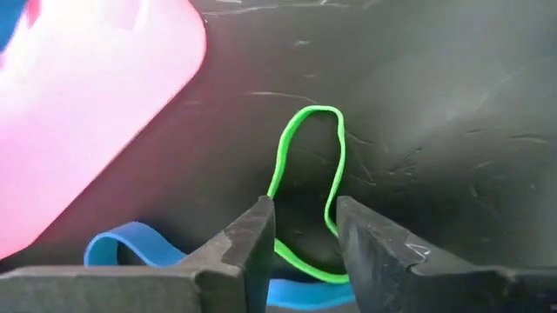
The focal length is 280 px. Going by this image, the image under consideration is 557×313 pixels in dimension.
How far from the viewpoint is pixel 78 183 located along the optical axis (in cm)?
14.1

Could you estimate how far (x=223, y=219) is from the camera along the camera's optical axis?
0.415ft

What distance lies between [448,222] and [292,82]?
8.0 cm

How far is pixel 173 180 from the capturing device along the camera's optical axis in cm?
13.1

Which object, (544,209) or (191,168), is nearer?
(544,209)

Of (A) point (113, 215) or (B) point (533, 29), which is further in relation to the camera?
(A) point (113, 215)

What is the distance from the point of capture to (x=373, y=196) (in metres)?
0.11

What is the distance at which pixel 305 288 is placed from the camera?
0.374ft

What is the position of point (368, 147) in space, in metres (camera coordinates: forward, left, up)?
(0.109, -0.034, 0.005)

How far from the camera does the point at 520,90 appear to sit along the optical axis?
9.5 centimetres

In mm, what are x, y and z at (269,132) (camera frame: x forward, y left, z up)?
(118, 5, 11)

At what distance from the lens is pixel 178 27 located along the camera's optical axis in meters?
0.12

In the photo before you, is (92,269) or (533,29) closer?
(92,269)

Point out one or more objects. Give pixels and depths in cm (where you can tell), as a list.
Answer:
- thin green band (310, 149)
- magenta basket (87, 103): 13.5 cm
- blue band (132, 245)

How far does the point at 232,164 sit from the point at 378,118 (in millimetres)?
63

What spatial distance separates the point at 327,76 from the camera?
0.11 metres

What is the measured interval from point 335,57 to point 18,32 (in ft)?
0.51

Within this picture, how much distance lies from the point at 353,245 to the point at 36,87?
0.547ft
